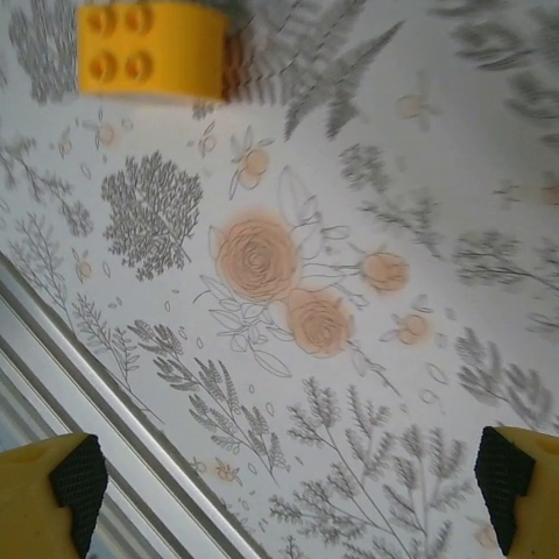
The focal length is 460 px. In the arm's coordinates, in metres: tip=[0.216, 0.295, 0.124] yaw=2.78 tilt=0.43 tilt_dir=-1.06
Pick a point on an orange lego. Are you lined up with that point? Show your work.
Orange lego: pixel (151, 52)
Where the gripper would land: (373, 320)
Offset right in the picture ≈ -0.075 m
Offset up in the picture ≈ 0.107 m
Picture right, in the arm's axes = (cos(yaw), sin(yaw)) = (cos(2.78), sin(2.78)) = (-0.935, 0.354)
Picture up, in the arm's axes = (-sin(yaw), cos(yaw)) = (-0.354, -0.935)
Move = offset right · picture right + offset up · picture up = -0.075 · (-0.935, 0.354) + 0.107 · (-0.354, -0.935) = (0.032, -0.127) m
New position = tip + move = (0.216, 0.295) + (0.032, -0.127) = (0.248, 0.168) m
Length of the move = √(0.032² + (-0.127)²) = 0.131 m
Lined up (within 0.02 m)? 0.131 ≥ 0.02, so no
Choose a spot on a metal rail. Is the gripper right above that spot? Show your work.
Metal rail: pixel (26, 349)
Where the gripper would land: (373, 320)
Offset right in the picture ≈ -0.208 m
Offset up in the picture ≈ -0.034 m
Picture right, in the arm's axes = (cos(yaw), sin(yaw)) = (cos(2.78), sin(2.78)) = (-0.935, 0.354)
Picture up, in the arm's axes = (-sin(yaw), cos(yaw)) = (-0.354, -0.935)
Move = offset right · picture right + offset up · picture up = -0.208 · (-0.935, 0.354) + (-0.034) · (-0.354, -0.935) = (0.207, -0.042) m
New position = tip + move = (0.216, 0.295) + (0.207, -0.042) = (0.423, 0.253) m
Length of the move = √(0.207² + (-0.042)²) = 0.211 m
Lined up (within 0.02 m)? 0.211 ≥ 0.02, so no
